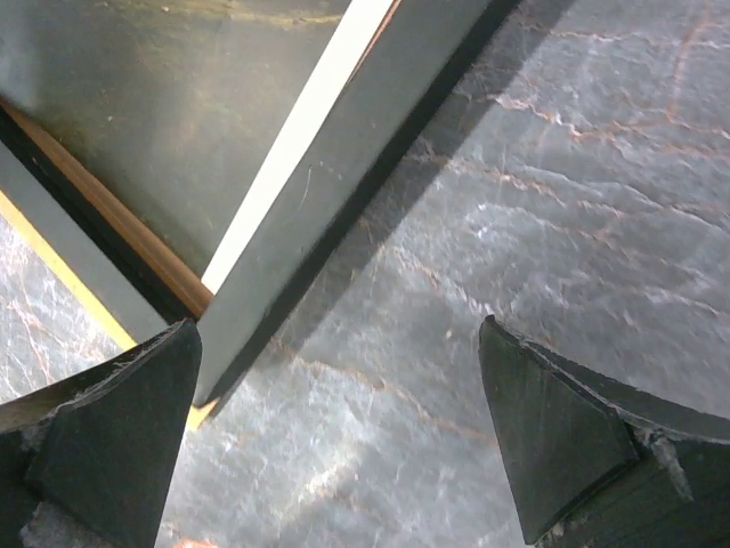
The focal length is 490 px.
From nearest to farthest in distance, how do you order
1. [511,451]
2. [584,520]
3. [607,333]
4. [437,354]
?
[584,520], [511,451], [607,333], [437,354]

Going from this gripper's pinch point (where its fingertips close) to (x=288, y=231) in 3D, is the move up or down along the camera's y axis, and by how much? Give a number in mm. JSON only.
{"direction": "up", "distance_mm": 32}

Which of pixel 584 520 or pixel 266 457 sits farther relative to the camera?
pixel 266 457

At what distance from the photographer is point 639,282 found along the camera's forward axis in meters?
0.145

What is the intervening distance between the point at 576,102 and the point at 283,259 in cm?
10.1

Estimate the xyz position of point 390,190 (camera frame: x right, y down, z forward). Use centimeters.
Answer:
(0.8, -2.8, 16.8)

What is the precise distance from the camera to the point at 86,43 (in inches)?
7.94

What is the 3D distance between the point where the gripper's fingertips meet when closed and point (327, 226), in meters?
0.035

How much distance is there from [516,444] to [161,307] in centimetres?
14.5

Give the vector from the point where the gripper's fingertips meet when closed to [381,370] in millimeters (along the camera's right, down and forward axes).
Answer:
(14, 19, 36)

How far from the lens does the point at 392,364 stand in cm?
18.3

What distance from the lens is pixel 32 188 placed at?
203mm

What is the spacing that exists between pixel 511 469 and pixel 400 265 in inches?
2.95

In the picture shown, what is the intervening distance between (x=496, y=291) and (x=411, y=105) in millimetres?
65

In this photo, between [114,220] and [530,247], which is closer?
[530,247]

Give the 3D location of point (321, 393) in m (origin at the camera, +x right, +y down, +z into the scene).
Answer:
(-0.018, 0.048, 0.199)

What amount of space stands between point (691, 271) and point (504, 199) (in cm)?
5.4

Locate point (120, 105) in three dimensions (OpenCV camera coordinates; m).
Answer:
(-0.103, -0.071, 0.202)

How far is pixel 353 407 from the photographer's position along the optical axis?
195mm

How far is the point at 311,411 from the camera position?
0.203 meters

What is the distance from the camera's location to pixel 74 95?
21.0 cm

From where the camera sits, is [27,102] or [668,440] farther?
[27,102]

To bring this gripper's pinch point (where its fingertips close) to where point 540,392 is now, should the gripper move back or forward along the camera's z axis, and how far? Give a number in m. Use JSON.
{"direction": "back", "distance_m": 0.044}

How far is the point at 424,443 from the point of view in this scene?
0.186 meters

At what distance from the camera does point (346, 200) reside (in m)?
0.158

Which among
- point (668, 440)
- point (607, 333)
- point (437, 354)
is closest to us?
point (668, 440)

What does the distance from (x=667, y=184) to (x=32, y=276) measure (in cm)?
29.3
